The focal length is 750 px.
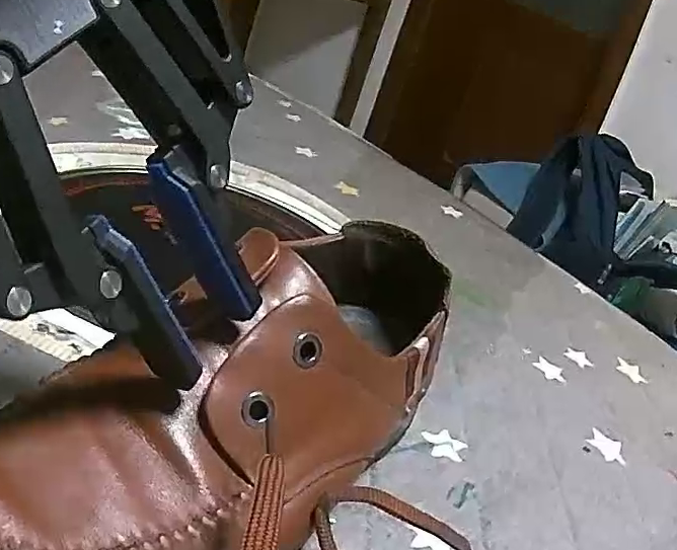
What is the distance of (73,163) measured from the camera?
20.70 inches

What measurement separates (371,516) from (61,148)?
0.38 m

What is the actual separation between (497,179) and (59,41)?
1.40 metres

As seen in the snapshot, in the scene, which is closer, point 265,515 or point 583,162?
point 265,515

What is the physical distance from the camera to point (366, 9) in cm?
276.1

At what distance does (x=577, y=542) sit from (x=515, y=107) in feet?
7.88

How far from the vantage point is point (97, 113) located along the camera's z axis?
0.63 meters

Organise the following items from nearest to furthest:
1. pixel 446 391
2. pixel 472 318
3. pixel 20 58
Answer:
pixel 20 58 → pixel 446 391 → pixel 472 318

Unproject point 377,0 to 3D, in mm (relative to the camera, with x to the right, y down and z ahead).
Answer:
(162, -1021, 2663)

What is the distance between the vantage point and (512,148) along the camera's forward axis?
258.1 centimetres

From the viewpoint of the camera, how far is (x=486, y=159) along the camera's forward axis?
104.67 inches

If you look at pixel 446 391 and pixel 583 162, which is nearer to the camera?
pixel 446 391

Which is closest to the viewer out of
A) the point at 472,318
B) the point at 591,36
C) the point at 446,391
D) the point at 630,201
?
the point at 446,391

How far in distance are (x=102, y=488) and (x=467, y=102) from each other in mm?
2659

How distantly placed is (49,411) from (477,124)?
102.56 inches

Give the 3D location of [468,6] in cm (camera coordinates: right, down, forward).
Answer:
(49.2, -99.8, 263.4)

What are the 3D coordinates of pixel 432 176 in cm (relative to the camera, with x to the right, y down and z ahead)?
(34.2, -36.0, 271.4)

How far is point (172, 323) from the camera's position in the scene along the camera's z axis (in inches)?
8.43

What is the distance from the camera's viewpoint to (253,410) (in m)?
0.24

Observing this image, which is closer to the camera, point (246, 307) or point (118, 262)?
point (118, 262)

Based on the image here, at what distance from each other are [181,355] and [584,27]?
2481mm

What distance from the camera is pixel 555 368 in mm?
484

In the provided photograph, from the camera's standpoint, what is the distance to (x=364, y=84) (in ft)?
9.25
